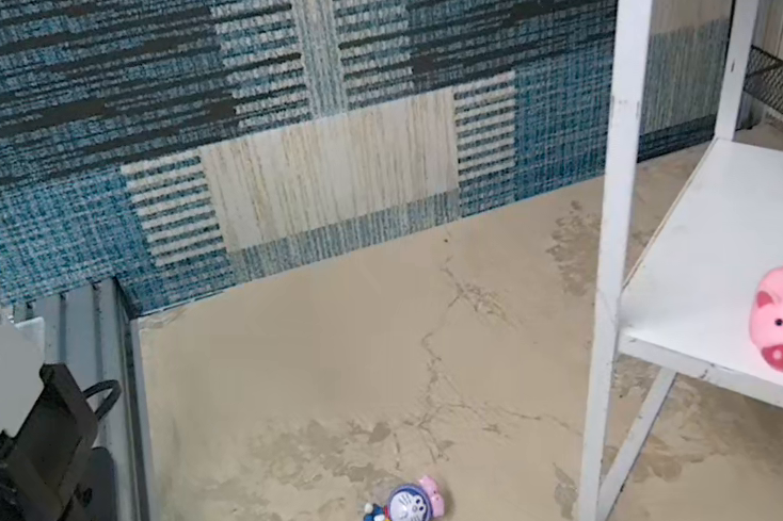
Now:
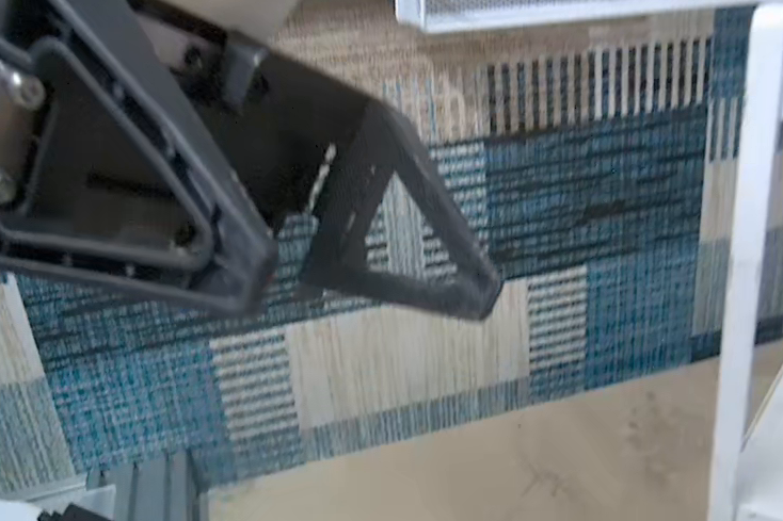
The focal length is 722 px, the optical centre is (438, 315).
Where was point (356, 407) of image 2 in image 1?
[284, 227]
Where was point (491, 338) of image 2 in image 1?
[417, 151]
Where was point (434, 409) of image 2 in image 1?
[363, 225]
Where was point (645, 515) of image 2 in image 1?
[561, 324]
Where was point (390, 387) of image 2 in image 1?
[317, 205]
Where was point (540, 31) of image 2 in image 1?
out of view
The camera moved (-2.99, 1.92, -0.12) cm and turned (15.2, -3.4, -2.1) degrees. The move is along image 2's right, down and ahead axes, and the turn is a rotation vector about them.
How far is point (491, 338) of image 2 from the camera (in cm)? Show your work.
Match in image 1: (417, 151)
Lens distortion: small, but non-square pixels can throw off triangulation
Depth by eye ≈ 76.8 cm
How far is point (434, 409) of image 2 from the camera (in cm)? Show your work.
Match in image 1: (363, 225)
Lens distortion: small
Corrected for the turn = (363, 225) rotated by (-15.2, 3.4, 2.1) degrees = (406, 416)
Shift in x = 406 − 434 = -28 px
Pixels from centre = 406 − 438 = -32 px
Depth = (focal length × move right − pixels from centre × move ahead) / shift = (722 × (-2.99) − (-32) × (-0.12)) / (-28) = (-2158.78 − 3.84) / (-28) = -2162.62 / (-28) = 77.2 cm
